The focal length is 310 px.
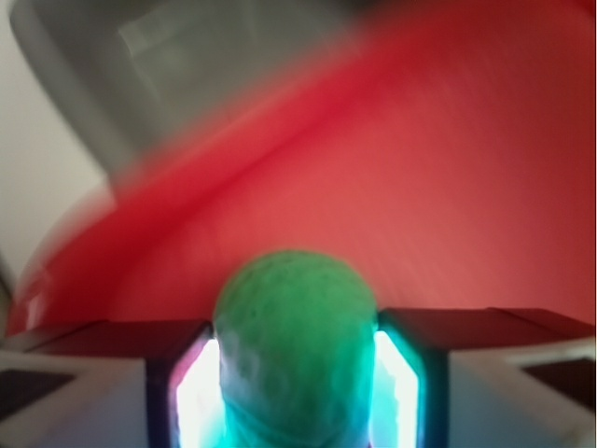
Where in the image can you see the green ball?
[294, 336]

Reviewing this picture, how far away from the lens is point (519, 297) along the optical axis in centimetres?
14.2

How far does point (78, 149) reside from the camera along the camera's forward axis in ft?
0.567

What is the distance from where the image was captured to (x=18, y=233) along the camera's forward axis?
15.7 cm
